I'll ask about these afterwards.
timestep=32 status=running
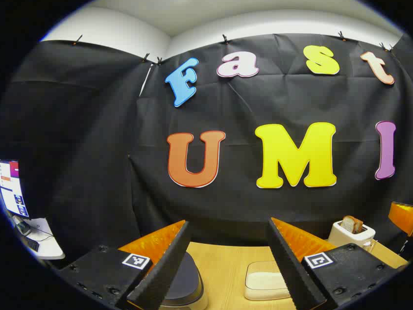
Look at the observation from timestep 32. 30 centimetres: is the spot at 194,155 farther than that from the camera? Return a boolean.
true
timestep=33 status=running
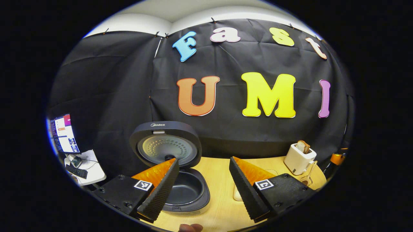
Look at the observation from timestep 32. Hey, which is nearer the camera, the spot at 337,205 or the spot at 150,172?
the spot at 337,205
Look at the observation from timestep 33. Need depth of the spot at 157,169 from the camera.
9.9 centimetres
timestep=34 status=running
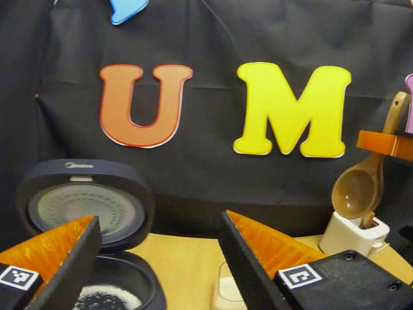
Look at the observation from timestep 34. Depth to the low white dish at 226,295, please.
44.8 centimetres
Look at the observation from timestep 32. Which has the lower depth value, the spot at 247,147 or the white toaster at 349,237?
the white toaster at 349,237
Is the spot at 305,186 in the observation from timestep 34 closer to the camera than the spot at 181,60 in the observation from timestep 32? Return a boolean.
true
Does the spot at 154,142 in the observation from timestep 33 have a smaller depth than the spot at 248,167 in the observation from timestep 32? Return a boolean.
true
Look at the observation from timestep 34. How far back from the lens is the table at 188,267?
57.6 centimetres
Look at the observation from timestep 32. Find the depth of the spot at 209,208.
62.4 centimetres
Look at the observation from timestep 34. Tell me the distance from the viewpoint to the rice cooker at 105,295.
38.6 centimetres
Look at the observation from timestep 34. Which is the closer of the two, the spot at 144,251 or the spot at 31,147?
the spot at 144,251
